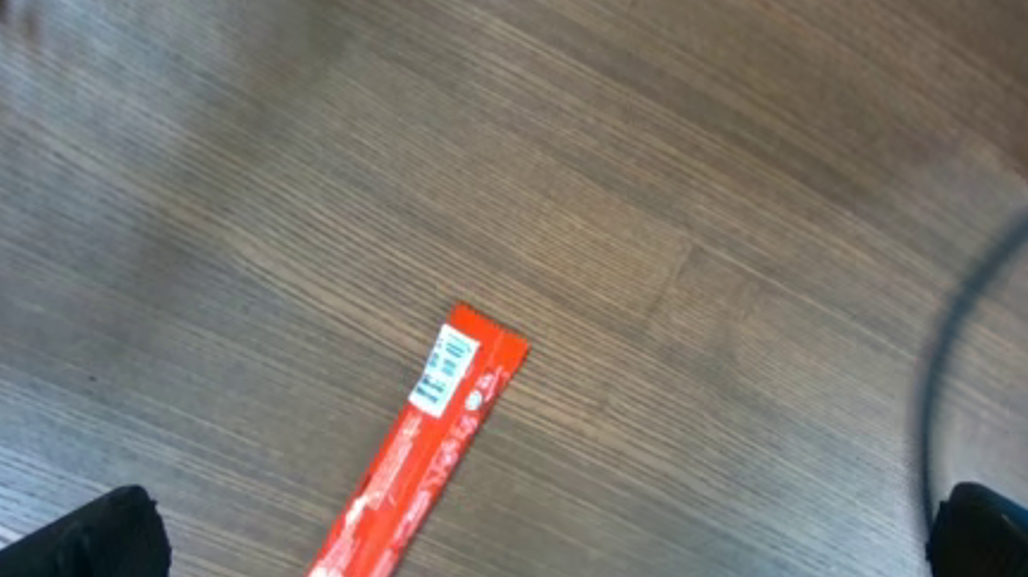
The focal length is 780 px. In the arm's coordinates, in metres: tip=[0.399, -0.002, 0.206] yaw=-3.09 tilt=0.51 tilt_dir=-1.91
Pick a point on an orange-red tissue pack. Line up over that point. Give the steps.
Orange-red tissue pack: at (480, 351)
Where the gripper would land: (432, 345)
Offset right in the image ≈ 0.019 m
Offset up in the image ≈ -0.003 m
Image right, in the arm's axes = (cos(yaw), sin(yaw)) = (cos(-3.09), sin(-3.09)) = (-0.999, -0.052)
Image up, in the arm's axes = (-sin(yaw), cos(yaw)) = (0.052, -0.999)
Move = offset right * image right + offset up * image up = 0.019 * (-0.999, -0.052) + (-0.003) * (0.052, -0.999) = (-0.019, 0.002) m
Target = tip + move = (0.399, -0.002) + (-0.019, 0.002) = (0.380, 0.000) m
Distance to move = sqrt((-0.019)^2 + 0.002^2) = 0.019 m
Lined up before moving (within 0.02 m)? 0.019 < 0.02, so yes
